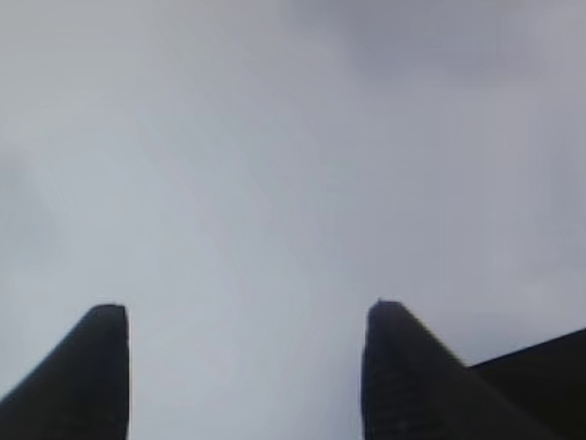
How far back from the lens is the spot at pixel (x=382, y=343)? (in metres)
0.108 metres or so.
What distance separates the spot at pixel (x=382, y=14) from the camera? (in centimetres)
About 33.8 centimetres from the camera.
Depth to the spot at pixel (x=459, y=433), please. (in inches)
About 3.3 inches from the camera.
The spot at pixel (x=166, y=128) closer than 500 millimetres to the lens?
Yep.
